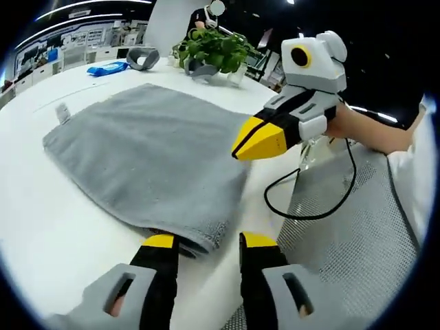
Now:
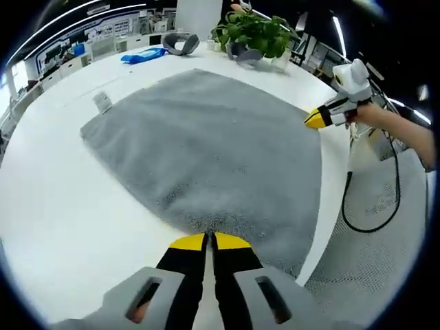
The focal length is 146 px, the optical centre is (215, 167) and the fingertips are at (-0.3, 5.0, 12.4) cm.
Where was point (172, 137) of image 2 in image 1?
[120, 145]
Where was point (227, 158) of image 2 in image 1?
[168, 163]
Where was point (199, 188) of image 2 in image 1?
[142, 189]
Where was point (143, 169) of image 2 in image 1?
[94, 173]
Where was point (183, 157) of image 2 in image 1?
[129, 163]
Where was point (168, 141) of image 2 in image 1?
[116, 149]
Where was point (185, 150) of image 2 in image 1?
[132, 157]
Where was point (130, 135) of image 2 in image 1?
[85, 143]
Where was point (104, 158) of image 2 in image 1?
[62, 164]
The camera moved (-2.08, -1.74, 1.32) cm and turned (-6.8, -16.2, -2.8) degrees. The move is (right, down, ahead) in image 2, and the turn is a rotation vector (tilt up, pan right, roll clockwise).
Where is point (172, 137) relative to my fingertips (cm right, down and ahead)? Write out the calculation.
Match in image 1: (120, 145)
Lens distortion: too large to triangulate
Estimated depth ≈ 18.1 cm
Right of the camera ≈ -5.6 cm
Down from the camera ≈ -3.9 cm
From the fingertips = (right, down, depth) − fingertips = (-5.6, -3.9, 18.1) − (-0.3, 5.0, 12.4) = (-5.3, -8.9, 5.7) cm
Between the fingers? no
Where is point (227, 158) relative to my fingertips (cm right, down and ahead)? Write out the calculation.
Match in image 1: (168, 163)
Lens distortion: too large to triangulate
Estimated depth ≈ 17.5 cm
Right of the camera = (x − centre x) × depth / focal length = (227 − 215) × 17.5 / 146 = 1.4 cm
Down from the camera = (y − centre y) × depth / focal length = (158 − 167) × 17.5 / 146 = -1.1 cm
From the fingertips = (right, down, depth) − fingertips = (1.4, -1.1, 17.5) − (-0.3, 5.0, 12.4) = (1.7, -6.1, 5.1) cm
Between the fingers? no
